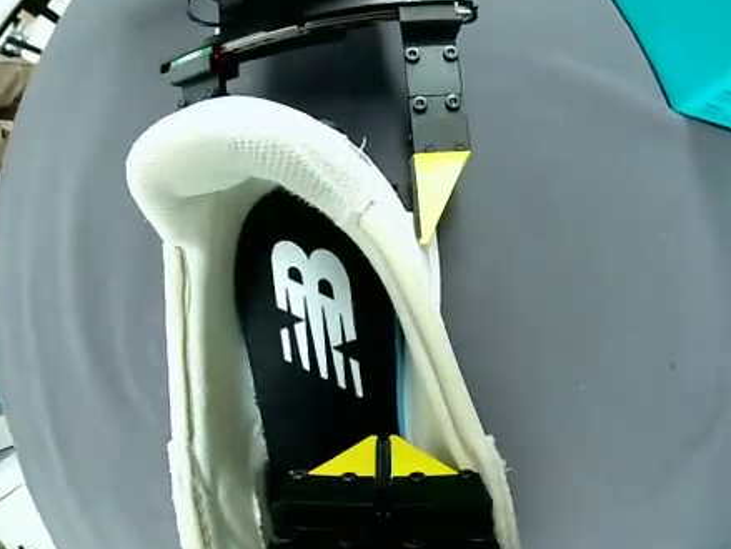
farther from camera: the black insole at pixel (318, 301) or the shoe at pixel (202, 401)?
The black insole.
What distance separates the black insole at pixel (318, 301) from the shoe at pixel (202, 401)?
2.1 inches.
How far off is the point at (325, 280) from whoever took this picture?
4.9 inches.
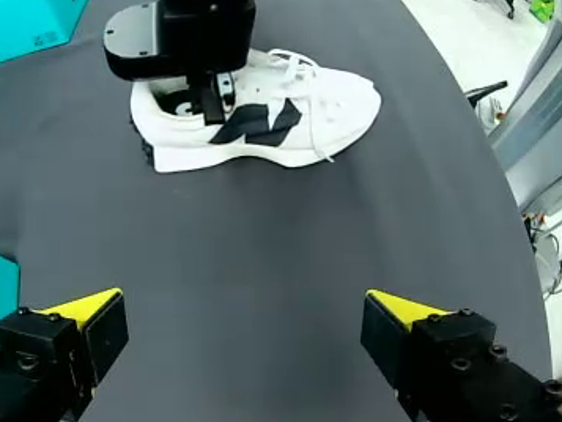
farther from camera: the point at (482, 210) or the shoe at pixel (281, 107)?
The point at (482, 210).
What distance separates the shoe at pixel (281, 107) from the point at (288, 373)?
10.5 inches.
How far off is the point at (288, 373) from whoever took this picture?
11.8 inches.
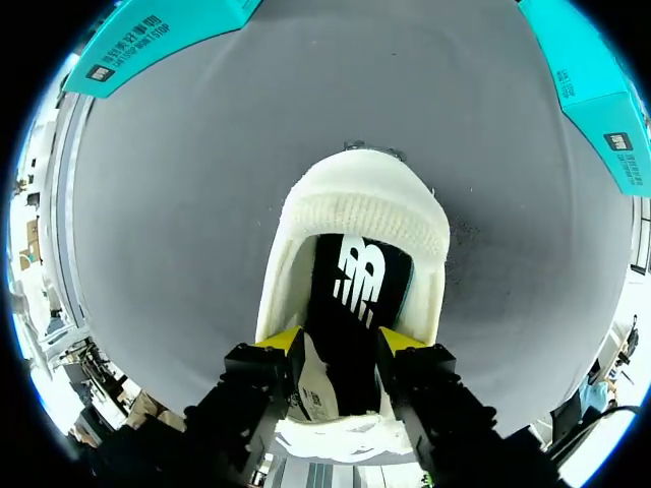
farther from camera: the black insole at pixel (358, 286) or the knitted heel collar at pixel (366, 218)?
The black insole.
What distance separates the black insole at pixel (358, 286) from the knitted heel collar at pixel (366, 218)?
2.0 inches.
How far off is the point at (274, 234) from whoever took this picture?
6.3 inches.
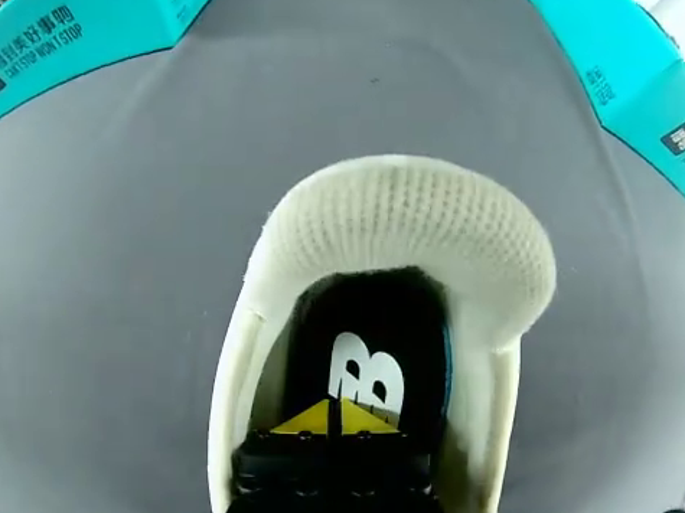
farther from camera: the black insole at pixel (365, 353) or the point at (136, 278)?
The point at (136, 278).
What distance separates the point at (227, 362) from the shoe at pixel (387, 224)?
2.2 inches.
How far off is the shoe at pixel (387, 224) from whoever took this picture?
2.6 inches.
